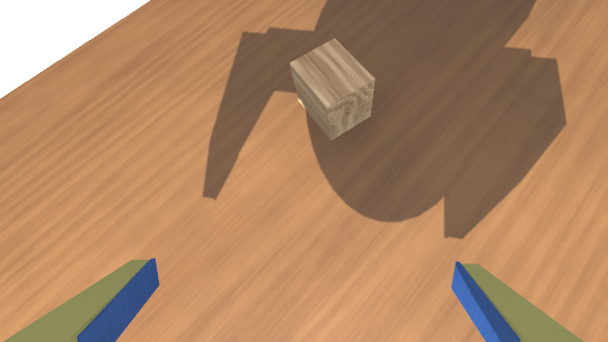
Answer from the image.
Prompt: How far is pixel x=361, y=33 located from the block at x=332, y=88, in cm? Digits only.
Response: 6.8

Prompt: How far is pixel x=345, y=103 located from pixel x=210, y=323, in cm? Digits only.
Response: 10.0

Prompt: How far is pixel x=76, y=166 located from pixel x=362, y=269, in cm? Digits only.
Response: 14.6

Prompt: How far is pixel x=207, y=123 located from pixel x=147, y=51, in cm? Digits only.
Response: 7.0

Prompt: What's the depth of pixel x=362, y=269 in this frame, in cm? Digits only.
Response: 11.3

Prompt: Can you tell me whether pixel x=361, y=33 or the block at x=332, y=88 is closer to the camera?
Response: block at x=332, y=88

